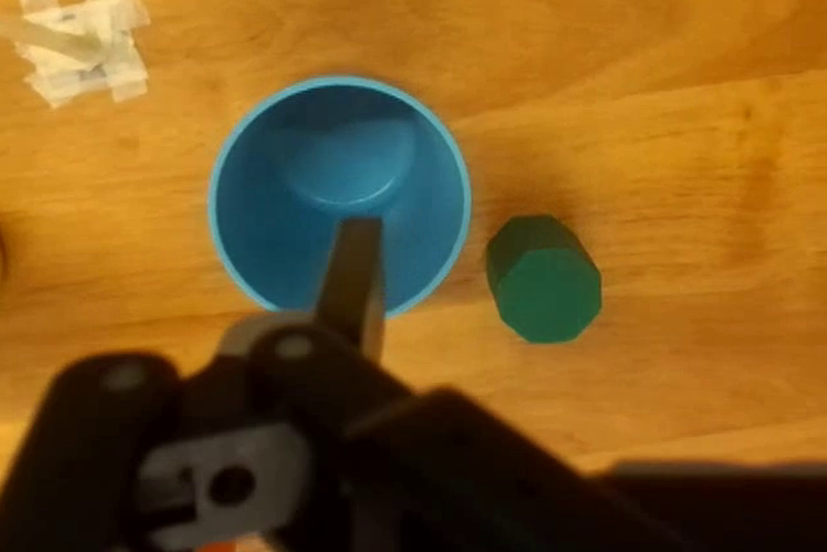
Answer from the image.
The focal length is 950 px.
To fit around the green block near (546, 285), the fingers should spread 1.6 inches.
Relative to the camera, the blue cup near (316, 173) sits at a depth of 14.3 inches.
